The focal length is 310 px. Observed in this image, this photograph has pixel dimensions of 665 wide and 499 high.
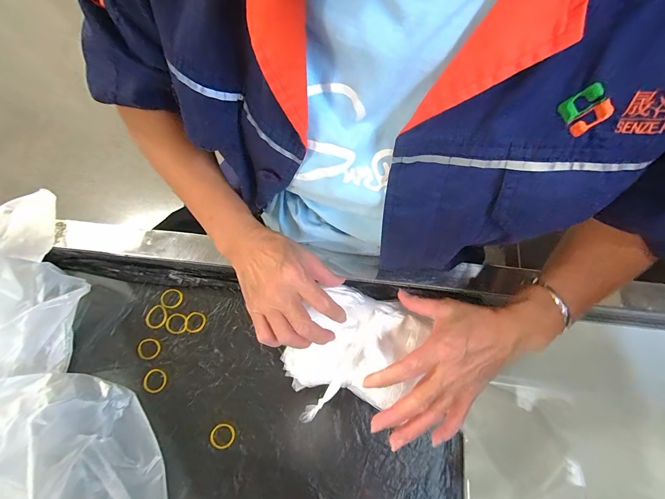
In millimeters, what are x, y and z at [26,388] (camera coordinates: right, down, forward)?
(-302, 137, 307)

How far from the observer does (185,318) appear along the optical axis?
1.282ft

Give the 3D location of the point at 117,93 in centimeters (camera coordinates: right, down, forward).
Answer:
(-18.8, -13.7, 27.0)

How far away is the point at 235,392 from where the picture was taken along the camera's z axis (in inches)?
14.52

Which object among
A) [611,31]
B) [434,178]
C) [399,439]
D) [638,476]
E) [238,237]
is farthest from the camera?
[638,476]

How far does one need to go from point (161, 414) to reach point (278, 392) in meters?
0.136

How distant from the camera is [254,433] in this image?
0.351 meters

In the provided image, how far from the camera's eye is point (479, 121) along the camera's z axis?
0.605 feet

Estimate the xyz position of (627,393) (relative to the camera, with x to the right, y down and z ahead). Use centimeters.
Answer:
(37.9, 18.5, 39.0)

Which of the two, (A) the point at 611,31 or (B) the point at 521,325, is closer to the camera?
(A) the point at 611,31

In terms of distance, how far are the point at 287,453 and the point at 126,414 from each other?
7.43 inches

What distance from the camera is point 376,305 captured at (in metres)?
0.351

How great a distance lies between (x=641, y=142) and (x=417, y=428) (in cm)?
25.9

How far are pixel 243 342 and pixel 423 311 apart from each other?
0.736 feet

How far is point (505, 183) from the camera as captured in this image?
0.198 meters

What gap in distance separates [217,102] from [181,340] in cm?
29.4

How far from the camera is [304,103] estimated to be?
0.194 meters

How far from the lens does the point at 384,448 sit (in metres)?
0.347

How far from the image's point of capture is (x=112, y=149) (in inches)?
46.06

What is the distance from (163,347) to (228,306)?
9.1 centimetres

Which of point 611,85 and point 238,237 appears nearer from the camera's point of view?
point 611,85

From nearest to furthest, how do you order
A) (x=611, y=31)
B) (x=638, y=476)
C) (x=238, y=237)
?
(x=611, y=31) < (x=238, y=237) < (x=638, y=476)

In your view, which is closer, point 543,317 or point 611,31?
point 611,31
